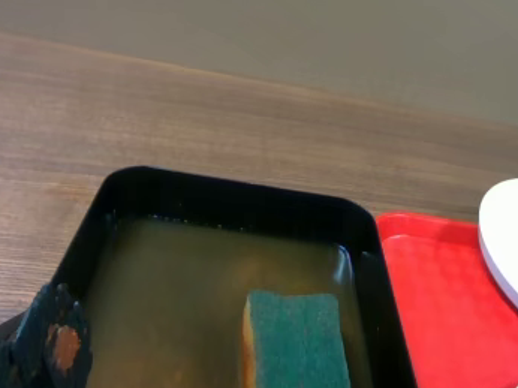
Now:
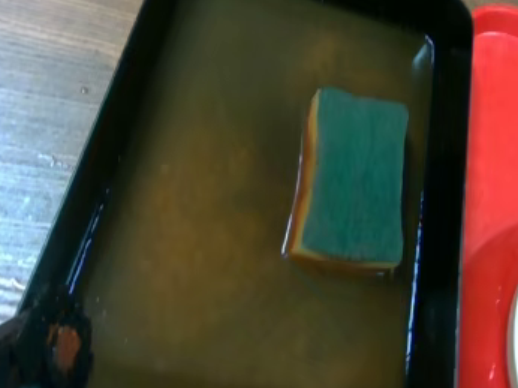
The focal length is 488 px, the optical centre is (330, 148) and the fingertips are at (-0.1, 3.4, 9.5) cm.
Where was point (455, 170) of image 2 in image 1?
[397, 344]
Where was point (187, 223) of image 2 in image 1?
out of view
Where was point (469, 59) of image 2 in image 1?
[382, 258]
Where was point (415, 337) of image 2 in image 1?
out of view
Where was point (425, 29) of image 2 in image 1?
[337, 240]
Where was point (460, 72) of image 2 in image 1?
[376, 268]
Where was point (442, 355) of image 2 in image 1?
out of view
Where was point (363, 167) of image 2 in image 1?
[305, 357]
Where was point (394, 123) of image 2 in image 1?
[326, 310]
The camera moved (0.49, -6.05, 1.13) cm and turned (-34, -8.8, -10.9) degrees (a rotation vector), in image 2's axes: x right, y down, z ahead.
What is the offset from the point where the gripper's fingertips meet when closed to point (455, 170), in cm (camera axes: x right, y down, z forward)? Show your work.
Same point in image 1: (397, 344)
Lens distortion: small
With the camera's turn undone = (397, 344) rotated by (34, 8.8, 10.9) degrees = (461, 62)
Disparity in y = 62 − 170 = -108 px
Pixels from centre = 62 − 148 = -86 px
Depth = (focal length × move down − pixels from centre × move ahead) / disparity = (488 × (-6.05) − (-86) × 1.13) / (-108) = (-2952.4 − (-97.18)) / (-108) = -2855.22 / (-108) = 26.4 cm
Right of the camera = (x − centre x) × depth / focal length = (455 − 330) × 26.4 / 488 = 6.8 cm
Down from the camera = (y − centre y) × depth / focal length = (170 − 148) × 26.4 / 488 = 1.2 cm
From the fingertips = (right, down, depth) − fingertips = (6.8, 1.2, 26.4) − (-0.1, 3.4, 9.5) = (6.9, -2.2, 16.9) cm
Between the fingers? no
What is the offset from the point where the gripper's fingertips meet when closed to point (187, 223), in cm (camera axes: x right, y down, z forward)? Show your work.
Same point in image 1: out of view, so can't triangulate
Depth ≈ 25.0 cm
Right of the camera = (x − centre x) × depth / focal length = (187 − 330) × 25.0 / 488 = -7.3 cm
Down from the camera = (y − centre y) × depth / focal length = (223 − 148) × 25.0 / 488 = 3.8 cm
From the fingertips = (right, down, depth) − fingertips = (-7.3, 3.8, 25.0) − (-0.1, 3.4, 9.5) = (-7.2, 0.4, 15.5) cm
Between the fingers? no
